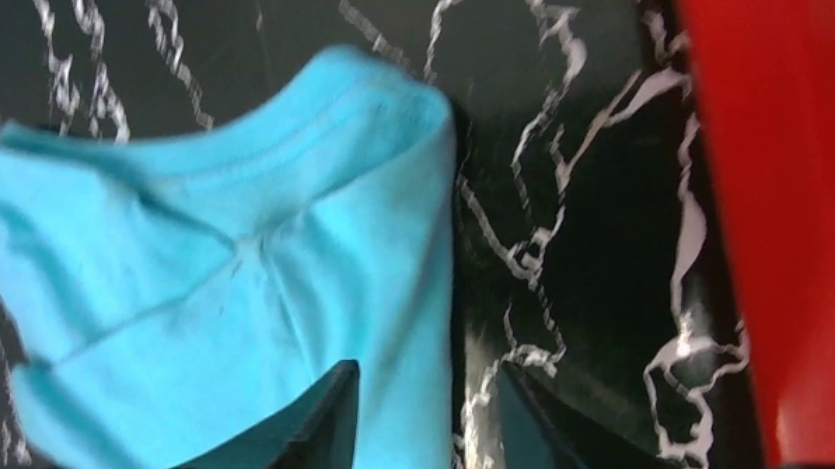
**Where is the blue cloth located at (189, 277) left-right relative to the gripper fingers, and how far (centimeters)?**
9.2 cm left

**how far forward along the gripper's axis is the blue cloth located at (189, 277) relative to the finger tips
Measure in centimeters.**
6.3 cm

